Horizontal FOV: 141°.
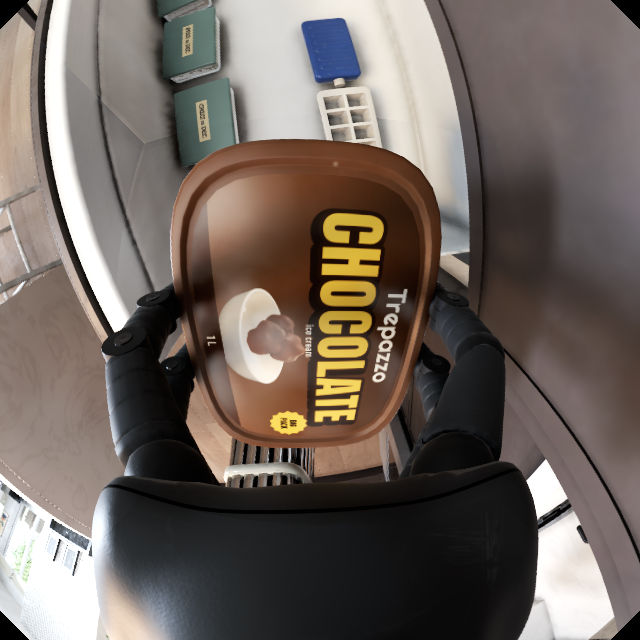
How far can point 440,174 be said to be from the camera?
410 mm

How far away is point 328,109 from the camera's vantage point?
0.40 meters

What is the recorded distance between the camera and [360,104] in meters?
0.40

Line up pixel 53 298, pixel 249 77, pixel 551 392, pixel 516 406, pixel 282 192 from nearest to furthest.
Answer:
1. pixel 282 192
2. pixel 551 392
3. pixel 516 406
4. pixel 249 77
5. pixel 53 298

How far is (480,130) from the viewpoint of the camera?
141mm

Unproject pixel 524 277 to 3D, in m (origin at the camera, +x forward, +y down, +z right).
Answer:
(0.152, -0.032, 0.154)

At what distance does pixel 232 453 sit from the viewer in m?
0.61

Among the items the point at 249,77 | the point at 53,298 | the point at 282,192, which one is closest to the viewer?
the point at 282,192

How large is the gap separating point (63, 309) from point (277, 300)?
44.51 inches

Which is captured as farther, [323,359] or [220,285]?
[323,359]

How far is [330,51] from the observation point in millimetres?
308

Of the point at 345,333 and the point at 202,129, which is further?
the point at 202,129

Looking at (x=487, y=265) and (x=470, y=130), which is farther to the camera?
(x=487, y=265)

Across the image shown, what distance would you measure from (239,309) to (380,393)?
8.9cm

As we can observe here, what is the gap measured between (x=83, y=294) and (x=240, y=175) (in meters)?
0.29

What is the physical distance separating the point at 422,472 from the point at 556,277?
0.536 feet

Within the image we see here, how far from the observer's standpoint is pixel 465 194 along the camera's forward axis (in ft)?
1.16

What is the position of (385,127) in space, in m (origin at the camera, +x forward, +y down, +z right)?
(0.423, -0.397, 0.135)

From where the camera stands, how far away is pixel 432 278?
0.11m

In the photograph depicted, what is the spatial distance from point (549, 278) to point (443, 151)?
37.5 centimetres

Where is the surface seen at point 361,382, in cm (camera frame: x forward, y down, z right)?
(13.5, 3.3, 2.2)

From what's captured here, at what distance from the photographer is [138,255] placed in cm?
28.1

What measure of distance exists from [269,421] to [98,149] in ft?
1.20
